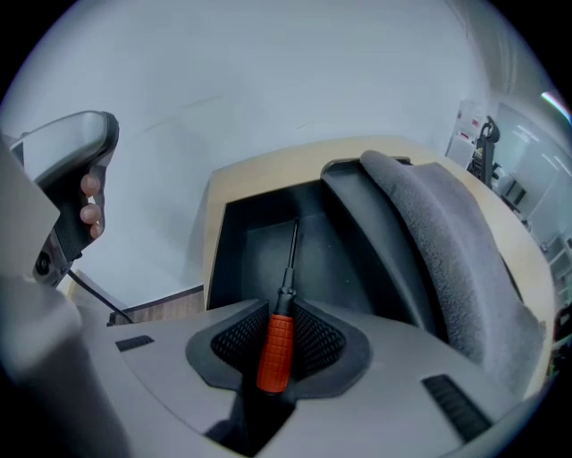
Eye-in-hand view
Between the surface at x=236, y=174 and the surface at x=210, y=244, the object deeper in the scene is the surface at x=236, y=174.
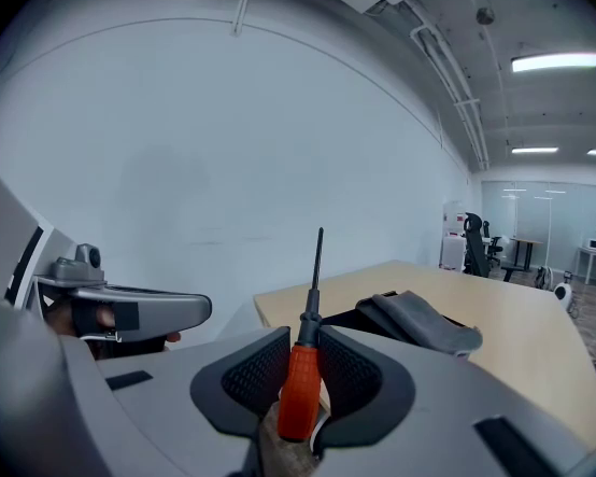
Between the surface at x=275, y=131 and the surface at x=408, y=163, the object deeper in the scene is the surface at x=408, y=163.
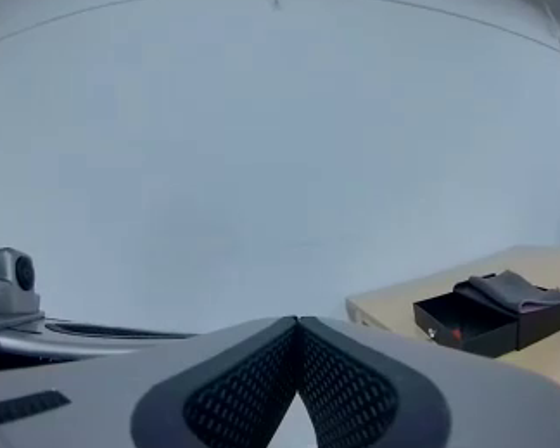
Between the surface at x=73, y=263 and the surface at x=522, y=120, the object deeper in the scene is the surface at x=522, y=120.
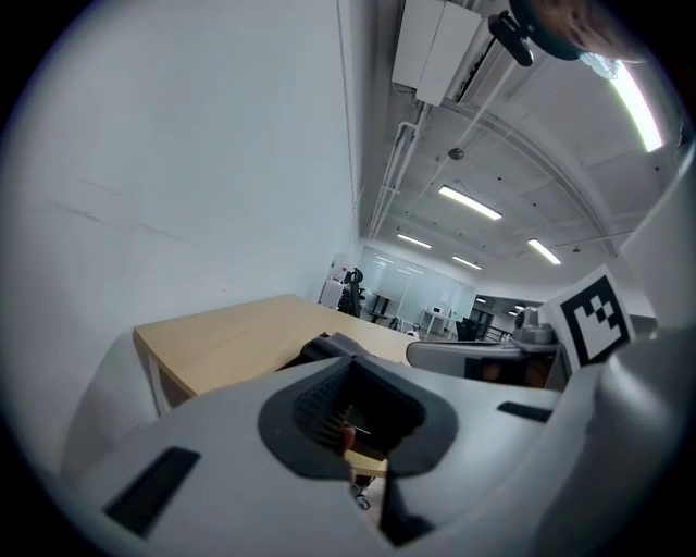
Between the surface at x=383, y=149 and the surface at x=384, y=234, the object deeper in the scene is the surface at x=384, y=234.
